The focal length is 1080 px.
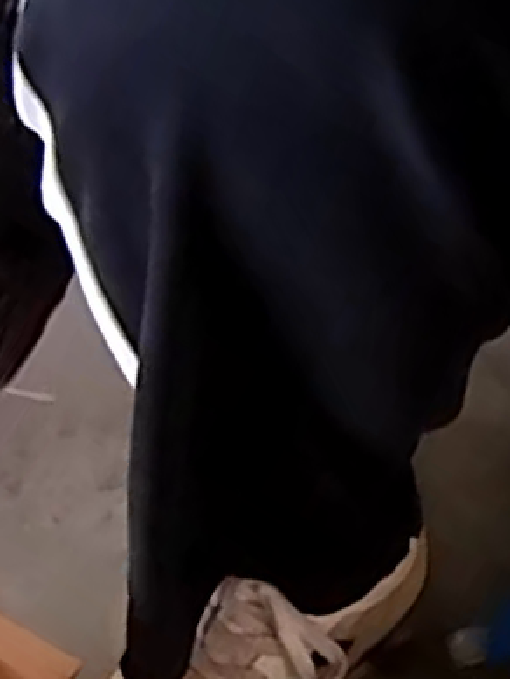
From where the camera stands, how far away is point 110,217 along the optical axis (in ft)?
0.831

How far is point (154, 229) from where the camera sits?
23.9 cm

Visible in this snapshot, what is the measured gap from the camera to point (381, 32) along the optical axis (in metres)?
0.203

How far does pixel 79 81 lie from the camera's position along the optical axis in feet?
0.752

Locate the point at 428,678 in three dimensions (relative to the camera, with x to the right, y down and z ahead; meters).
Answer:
(0.093, 0.181, 0.568)

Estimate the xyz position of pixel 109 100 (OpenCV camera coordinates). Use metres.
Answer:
(-0.030, -0.049, 0.226)

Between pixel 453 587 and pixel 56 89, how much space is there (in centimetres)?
43.6

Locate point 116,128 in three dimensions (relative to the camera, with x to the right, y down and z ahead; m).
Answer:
(-0.029, -0.044, 0.229)

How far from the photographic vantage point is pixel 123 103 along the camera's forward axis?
224 mm

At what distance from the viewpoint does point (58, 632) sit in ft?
1.897

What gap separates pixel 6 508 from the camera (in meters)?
0.639

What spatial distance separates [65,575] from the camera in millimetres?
609

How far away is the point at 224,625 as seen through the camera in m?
0.499
